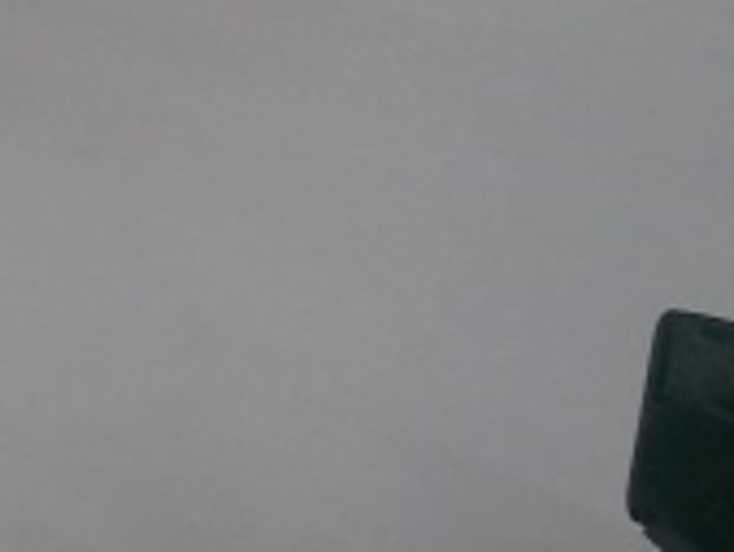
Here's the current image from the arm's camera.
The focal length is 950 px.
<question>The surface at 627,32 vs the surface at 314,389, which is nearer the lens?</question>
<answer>surface at 314,389</answer>
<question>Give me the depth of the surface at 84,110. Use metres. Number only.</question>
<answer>0.242</answer>
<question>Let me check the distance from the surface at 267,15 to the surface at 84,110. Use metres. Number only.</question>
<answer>0.069</answer>
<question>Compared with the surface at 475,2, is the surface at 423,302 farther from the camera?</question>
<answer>No</answer>
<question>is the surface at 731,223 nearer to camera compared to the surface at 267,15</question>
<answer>Yes</answer>
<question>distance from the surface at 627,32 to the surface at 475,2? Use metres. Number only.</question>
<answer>0.043</answer>
